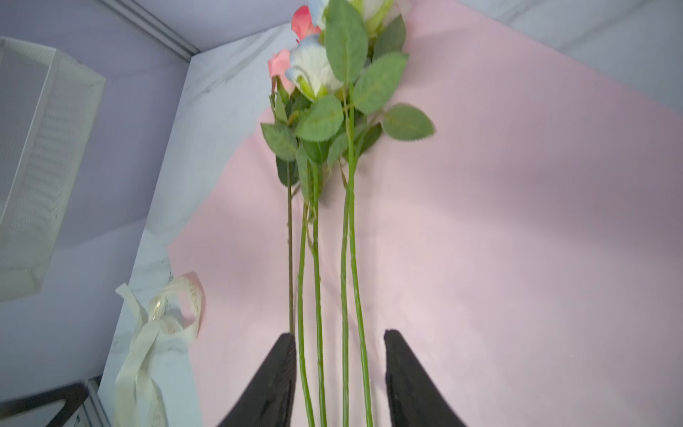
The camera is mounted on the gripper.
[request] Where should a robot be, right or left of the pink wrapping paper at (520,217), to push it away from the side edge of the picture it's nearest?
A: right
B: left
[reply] A
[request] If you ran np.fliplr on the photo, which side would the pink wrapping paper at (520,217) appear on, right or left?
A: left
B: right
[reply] A
